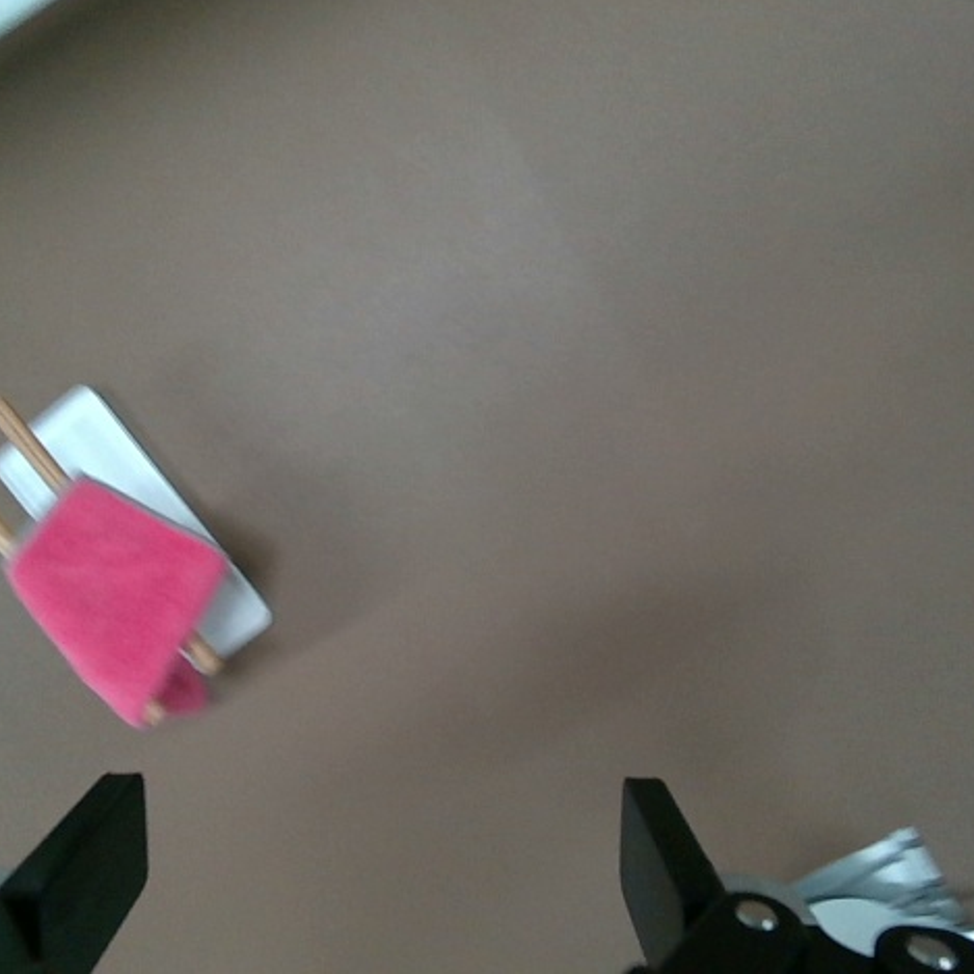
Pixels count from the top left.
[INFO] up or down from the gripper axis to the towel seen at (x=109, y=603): down
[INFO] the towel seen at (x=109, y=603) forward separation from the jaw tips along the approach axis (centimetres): 37
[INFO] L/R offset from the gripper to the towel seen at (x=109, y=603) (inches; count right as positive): -8
